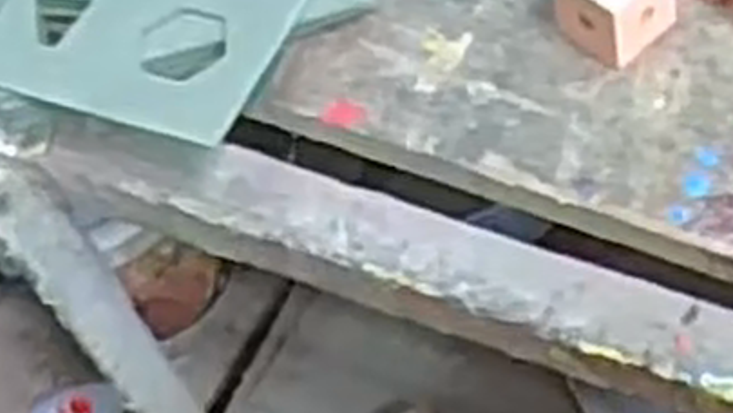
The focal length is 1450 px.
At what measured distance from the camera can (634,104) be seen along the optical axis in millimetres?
494

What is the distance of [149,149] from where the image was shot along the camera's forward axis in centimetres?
55.4

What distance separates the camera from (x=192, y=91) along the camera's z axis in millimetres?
516

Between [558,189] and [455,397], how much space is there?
1.069 ft

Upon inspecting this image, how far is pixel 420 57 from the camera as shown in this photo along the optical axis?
52.6 centimetres

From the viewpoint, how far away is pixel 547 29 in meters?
0.521

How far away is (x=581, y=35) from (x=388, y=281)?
0.357 ft

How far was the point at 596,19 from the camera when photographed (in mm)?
491

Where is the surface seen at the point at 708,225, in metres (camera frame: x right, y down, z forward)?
(0.110, 0.006, 0.460)

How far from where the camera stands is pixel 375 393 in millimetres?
801

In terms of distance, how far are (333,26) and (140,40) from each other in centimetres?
6.9

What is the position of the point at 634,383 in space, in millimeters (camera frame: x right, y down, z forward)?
(89, 59, 479)

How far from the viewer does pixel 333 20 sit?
0.535 m

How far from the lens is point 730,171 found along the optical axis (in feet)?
1.540

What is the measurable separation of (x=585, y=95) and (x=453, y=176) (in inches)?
2.13

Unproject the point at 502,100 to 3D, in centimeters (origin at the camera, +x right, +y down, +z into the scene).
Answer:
(4.7, -3.7, 50.8)

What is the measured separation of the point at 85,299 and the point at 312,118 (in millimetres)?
170
